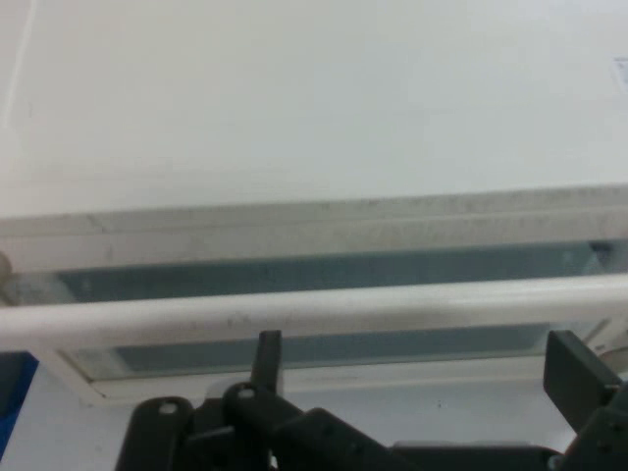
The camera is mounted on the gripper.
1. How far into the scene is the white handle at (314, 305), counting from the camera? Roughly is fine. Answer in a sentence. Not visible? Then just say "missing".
The distance between the camera and the white handle at (314, 305) comes out to 0.28 m.
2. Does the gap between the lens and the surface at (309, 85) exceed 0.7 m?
No
